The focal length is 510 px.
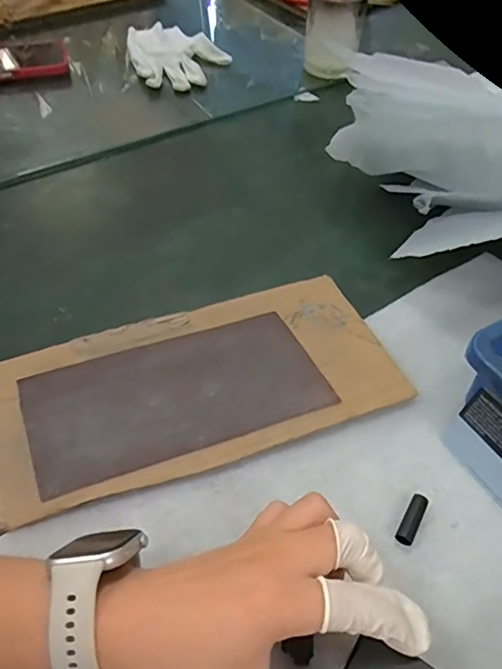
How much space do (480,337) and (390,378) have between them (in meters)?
0.066

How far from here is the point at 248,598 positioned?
209 mm

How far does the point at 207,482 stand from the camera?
0.318 m

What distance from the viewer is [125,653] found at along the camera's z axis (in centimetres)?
21.4

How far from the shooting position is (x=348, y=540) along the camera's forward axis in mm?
230

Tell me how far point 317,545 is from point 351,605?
0.028 metres

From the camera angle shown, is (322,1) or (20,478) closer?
(20,478)

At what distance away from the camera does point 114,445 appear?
0.328 m

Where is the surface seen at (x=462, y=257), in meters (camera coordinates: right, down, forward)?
(0.188, -0.068, 0.452)

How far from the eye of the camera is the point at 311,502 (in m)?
0.252

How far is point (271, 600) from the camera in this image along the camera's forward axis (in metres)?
0.208

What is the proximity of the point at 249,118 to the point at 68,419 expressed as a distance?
0.438 m

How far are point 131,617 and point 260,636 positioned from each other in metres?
0.058

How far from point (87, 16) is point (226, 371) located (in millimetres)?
720

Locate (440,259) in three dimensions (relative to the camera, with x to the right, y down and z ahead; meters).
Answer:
(0.167, -0.066, 0.450)

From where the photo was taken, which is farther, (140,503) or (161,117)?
(161,117)

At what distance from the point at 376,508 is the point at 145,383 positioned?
175mm

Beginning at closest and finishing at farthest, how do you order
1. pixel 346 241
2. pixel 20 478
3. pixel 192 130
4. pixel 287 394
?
pixel 20 478
pixel 287 394
pixel 346 241
pixel 192 130

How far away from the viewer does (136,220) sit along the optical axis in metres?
0.481

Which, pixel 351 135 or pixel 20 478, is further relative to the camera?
pixel 351 135

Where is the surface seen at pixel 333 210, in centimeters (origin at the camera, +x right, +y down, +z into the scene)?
(8.2, -12.3, 50.7)

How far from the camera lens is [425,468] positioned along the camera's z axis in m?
0.330

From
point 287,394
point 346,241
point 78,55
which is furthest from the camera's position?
point 78,55
